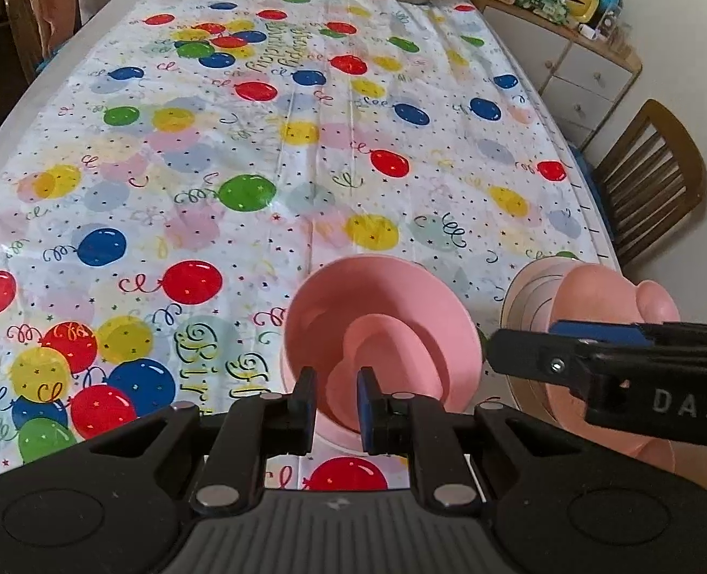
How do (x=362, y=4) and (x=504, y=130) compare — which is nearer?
(x=504, y=130)

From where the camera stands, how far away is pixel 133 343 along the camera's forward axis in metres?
0.263

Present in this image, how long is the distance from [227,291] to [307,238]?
3.24 inches

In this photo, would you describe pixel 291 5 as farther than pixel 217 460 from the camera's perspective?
Yes

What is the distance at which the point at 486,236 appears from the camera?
15.51 inches

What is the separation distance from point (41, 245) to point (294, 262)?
0.230 meters

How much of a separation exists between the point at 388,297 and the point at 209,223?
0.174 meters

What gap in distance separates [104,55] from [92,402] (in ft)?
1.554

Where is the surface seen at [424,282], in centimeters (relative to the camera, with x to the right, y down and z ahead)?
(4.3, -0.3, 24.6)

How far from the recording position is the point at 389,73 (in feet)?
1.662

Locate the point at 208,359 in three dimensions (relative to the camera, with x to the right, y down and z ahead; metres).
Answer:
(-0.103, 0.052, 0.273)

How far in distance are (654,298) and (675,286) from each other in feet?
2.572

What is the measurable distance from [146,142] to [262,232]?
16.8cm

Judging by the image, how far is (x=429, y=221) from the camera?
0.385 meters

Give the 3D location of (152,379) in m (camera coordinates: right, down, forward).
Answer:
(-0.141, 0.066, 0.255)

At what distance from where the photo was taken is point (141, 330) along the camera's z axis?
0.269 meters

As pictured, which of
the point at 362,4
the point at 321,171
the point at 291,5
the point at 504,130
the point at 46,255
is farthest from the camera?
the point at 362,4

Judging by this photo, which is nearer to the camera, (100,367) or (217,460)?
(217,460)

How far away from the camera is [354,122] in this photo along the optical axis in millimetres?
431

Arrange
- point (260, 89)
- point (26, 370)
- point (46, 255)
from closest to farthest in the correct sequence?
1. point (26, 370)
2. point (46, 255)
3. point (260, 89)

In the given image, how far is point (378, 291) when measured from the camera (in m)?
0.251

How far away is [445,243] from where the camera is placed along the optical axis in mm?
375

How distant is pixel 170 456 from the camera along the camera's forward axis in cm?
7.0
